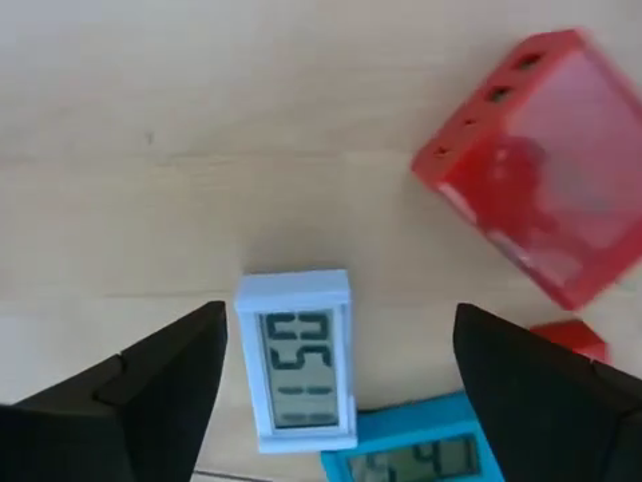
Q: Would you say the white clock at (x=294, y=360) or the red block at (x=569, y=169) is farther from the camera?
A: The white clock.
Q: Would you say point (x=106, y=285) or point (x=213, y=391) is farther from the camera?
A: Point (x=106, y=285).
Q: Would you say point (x=504, y=263) or point (x=506, y=107) is farther from the camera?
A: Point (x=504, y=263).
Q: Would you say point (x=404, y=99) or point (x=587, y=117) is farther from the camera?
A: Point (x=404, y=99).
